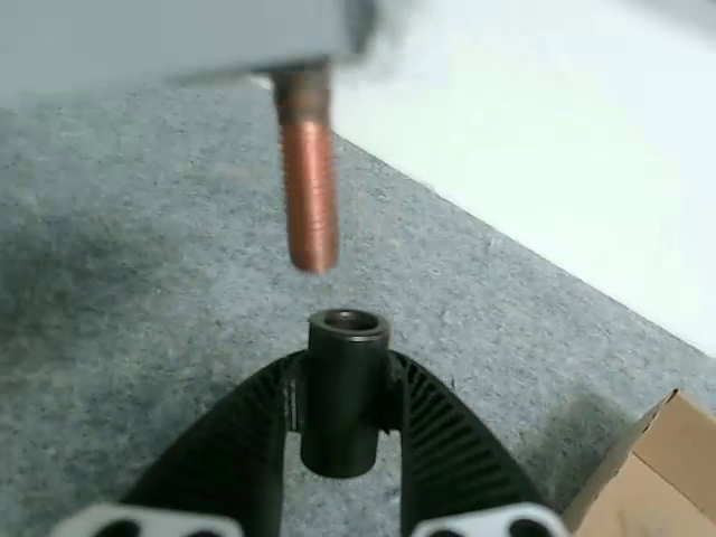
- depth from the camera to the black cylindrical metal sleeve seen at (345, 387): 4 inches.
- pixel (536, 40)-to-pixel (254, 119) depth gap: 3 inches.
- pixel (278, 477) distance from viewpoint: 4 inches.
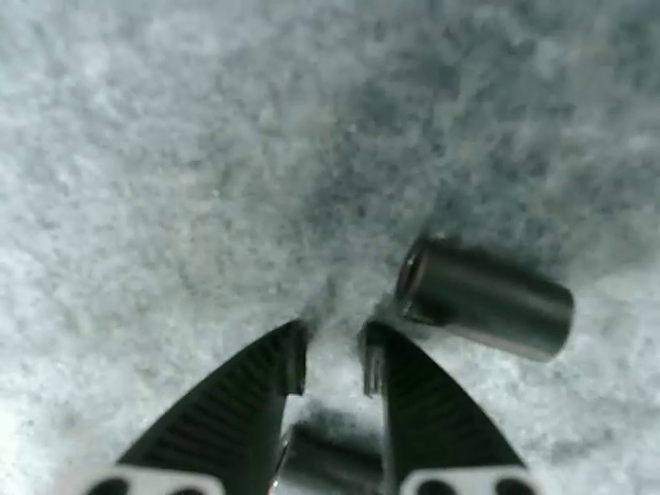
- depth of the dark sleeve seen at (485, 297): 4 inches.
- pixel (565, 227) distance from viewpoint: 5 inches.
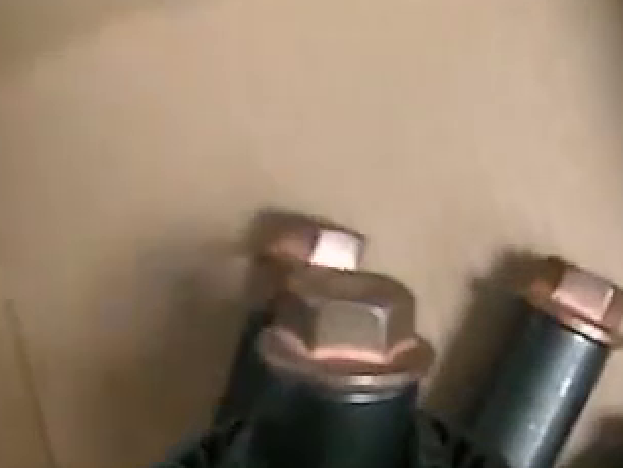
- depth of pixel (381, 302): 4 inches.
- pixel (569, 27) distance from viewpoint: 6 inches.
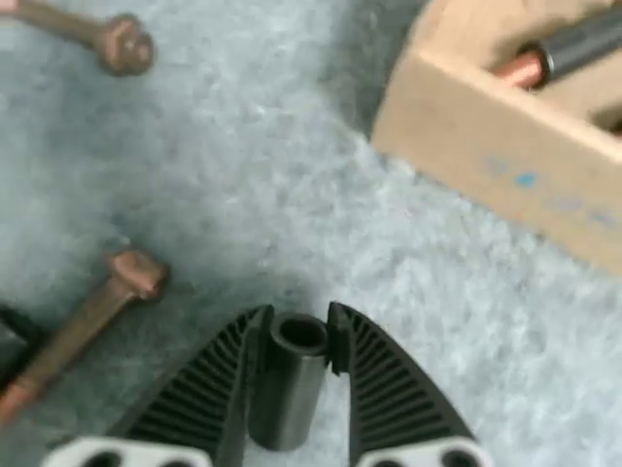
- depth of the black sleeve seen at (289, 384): 4 inches.
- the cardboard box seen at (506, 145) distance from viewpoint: 5 inches.
